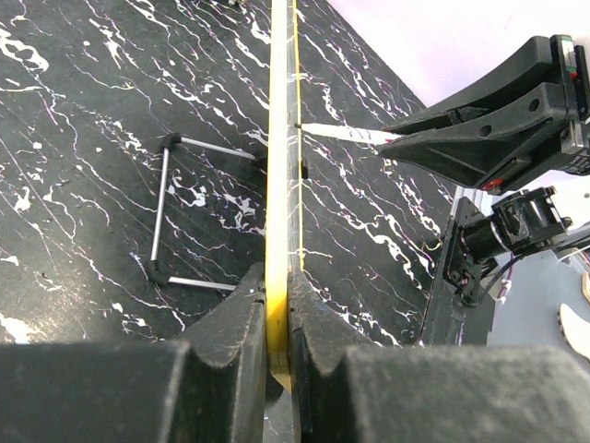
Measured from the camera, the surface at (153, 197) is 37.1 cm away.
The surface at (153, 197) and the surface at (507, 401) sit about 37.3 cm from each other.
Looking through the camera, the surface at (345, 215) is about 51.8 cm away.
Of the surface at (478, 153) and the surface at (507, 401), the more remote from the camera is the surface at (478, 153).
